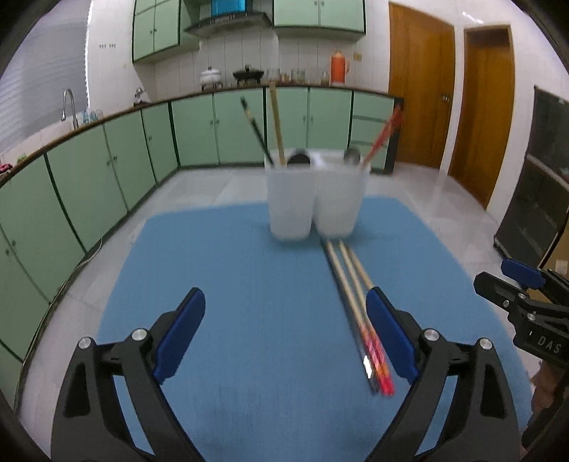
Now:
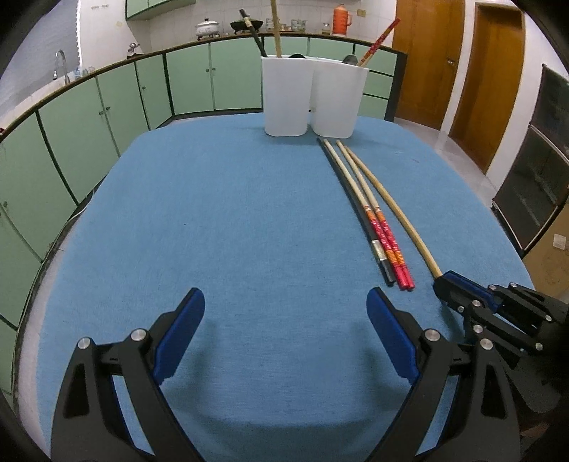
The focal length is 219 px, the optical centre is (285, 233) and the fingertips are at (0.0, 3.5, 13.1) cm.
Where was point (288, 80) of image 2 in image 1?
[292, 192]
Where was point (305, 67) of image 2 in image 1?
[308, 179]
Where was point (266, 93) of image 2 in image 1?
[271, 201]
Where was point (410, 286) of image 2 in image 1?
[391, 391]
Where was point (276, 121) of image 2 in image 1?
[281, 226]
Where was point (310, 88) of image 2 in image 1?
[314, 197]
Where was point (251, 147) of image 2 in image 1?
[258, 254]
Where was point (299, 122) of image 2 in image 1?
[303, 226]
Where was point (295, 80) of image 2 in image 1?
[299, 192]
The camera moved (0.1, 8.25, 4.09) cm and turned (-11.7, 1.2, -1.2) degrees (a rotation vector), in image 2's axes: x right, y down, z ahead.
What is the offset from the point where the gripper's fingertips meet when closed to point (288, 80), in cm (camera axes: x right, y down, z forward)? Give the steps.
Same point in image 1: (292, 192)
Lens distortion: too large to triangulate
Depth by eye ≈ 23.4 cm
Right of the camera ≈ 0.4 cm
Down from the camera ≈ -19.9 cm
Offset = (right, down, depth) − fingertips = (0.4, -19.9, 23.4) − (0.0, 3.5, 13.1) = (0.4, -23.4, 10.3) cm
Is that point where the fingertips would close? no
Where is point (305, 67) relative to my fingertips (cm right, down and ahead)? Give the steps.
Same point in image 1: (308, 179)
Lens distortion: too large to triangulate
Depth by eye ≈ 22.1 cm
Right of the camera ≈ 2.6 cm
Down from the camera ≈ -21.2 cm
Offset = (right, down, depth) − fingertips = (2.6, -21.2, 22.1) − (0.0, 3.5, 13.1) = (2.6, -24.7, 9.0) cm
Is that point where the fingertips would close? no
